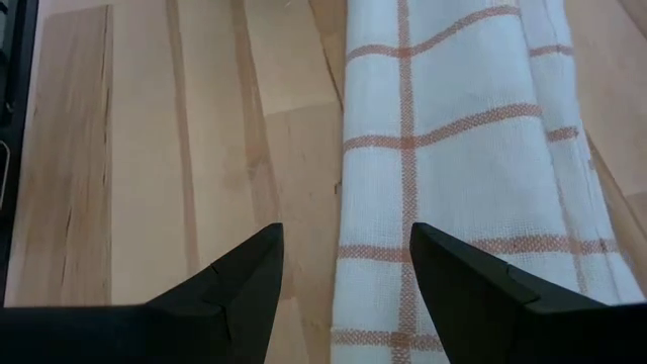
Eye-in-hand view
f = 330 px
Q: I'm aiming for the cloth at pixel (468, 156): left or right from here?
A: right
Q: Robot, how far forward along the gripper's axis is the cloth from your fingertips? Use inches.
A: 2.5 inches
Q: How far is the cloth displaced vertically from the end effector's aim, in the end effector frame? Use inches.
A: up: 0.4 inches
